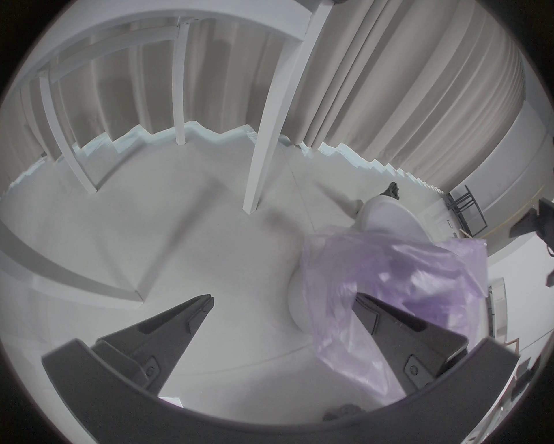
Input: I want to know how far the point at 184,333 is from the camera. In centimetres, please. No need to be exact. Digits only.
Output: 6
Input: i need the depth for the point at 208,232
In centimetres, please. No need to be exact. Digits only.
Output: 33
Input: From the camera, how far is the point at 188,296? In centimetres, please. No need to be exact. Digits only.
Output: 25
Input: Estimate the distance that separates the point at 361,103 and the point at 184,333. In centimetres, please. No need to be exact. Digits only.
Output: 84
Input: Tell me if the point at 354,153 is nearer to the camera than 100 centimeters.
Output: yes
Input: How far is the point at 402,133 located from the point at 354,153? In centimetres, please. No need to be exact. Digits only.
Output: 33
